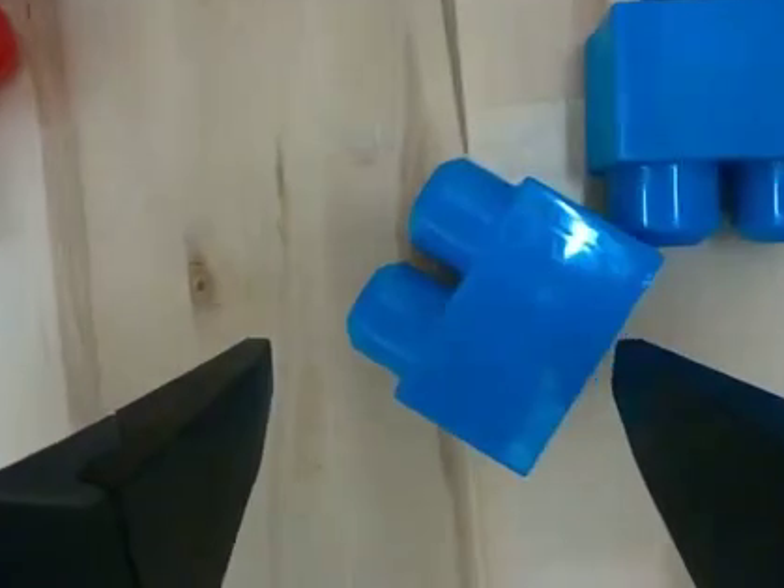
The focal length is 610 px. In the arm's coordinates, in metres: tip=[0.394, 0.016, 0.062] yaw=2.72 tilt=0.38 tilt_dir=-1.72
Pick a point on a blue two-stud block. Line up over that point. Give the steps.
Blue two-stud block: at (508, 315)
Spot straight below the gripper: (450, 337)
Gap right in the picture ≈ 0.014 m
Gap up in the picture ≈ 0.006 m
Picture right, in the arm's axes = (cos(yaw), sin(yaw)) = (cos(2.72), sin(2.72)) = (-0.912, 0.409)
Picture up, in the arm's axes = (-sin(yaw), cos(yaw)) = (-0.409, -0.912)
Move = gap right × picture right + gap up × picture up = 0.014 × (-0.912, 0.409) + 0.006 × (-0.409, -0.912) = (-0.015, 0.000) m
Target = tip + move = (0.394, 0.016) + (-0.015, 0.000) = (0.379, 0.016) m
Length of the move = √((-0.015)² + 0.000²) = 0.015 m
Lined up before moving (within 0.02 m)? 0.015 < 0.02, so yes
